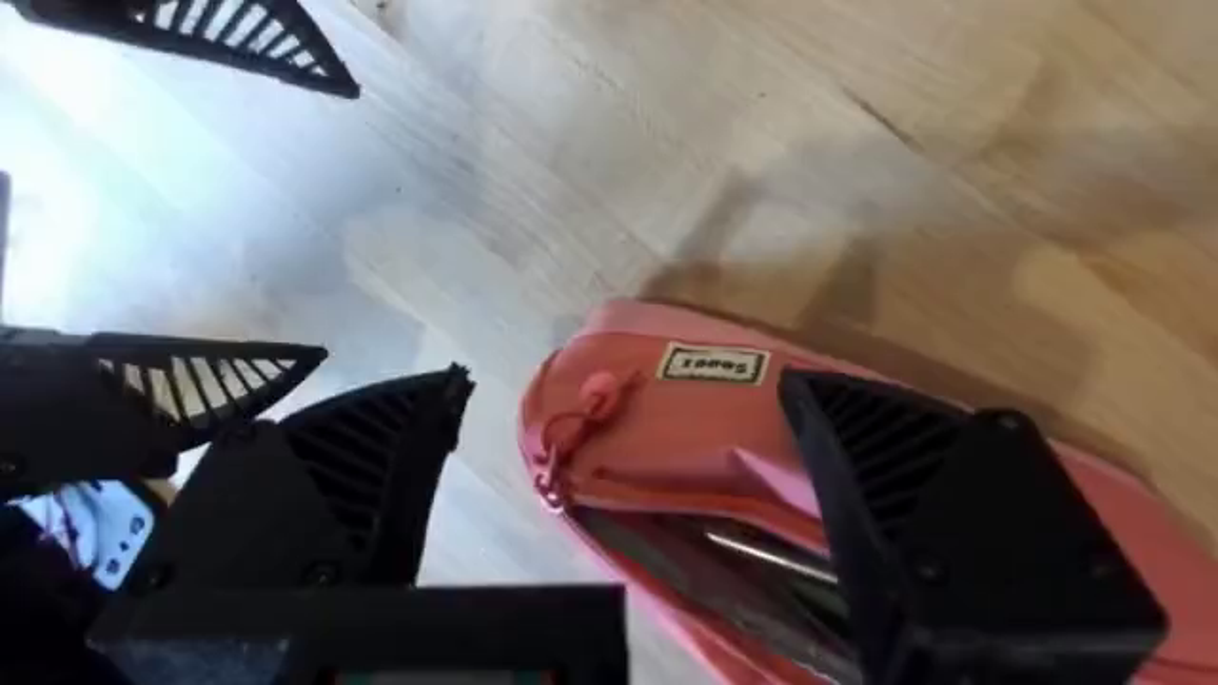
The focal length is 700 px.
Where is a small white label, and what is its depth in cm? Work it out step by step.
Pixel: (733, 364)
Endpoints: (663, 360), (766, 366)
Span in pixels = sqrt((766 - 663)^2 + (366 - 360)^2) = 103 px
Physical span ≈ 3.5 cm
Distance = focal length * physical span / span in pixels = 700 * 3.5 / 103 = 23.8 cm
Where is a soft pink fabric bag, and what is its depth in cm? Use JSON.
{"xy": [644, 440], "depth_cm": 21.9}
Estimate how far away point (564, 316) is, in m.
0.297
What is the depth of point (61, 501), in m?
0.396
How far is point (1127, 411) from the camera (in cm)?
24.5
